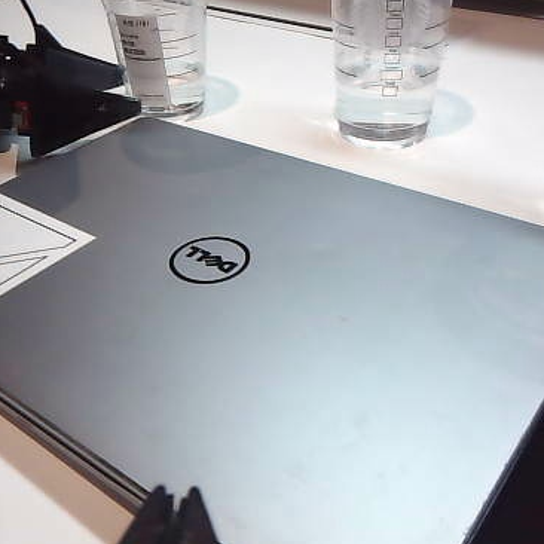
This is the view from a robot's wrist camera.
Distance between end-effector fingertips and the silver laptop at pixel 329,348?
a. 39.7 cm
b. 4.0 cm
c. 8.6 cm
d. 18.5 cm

d. 18.5 cm

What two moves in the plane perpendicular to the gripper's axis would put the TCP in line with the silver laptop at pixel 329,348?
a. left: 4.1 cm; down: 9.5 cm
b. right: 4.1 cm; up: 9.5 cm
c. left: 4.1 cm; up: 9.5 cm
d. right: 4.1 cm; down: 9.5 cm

d. right: 4.1 cm; down: 9.5 cm

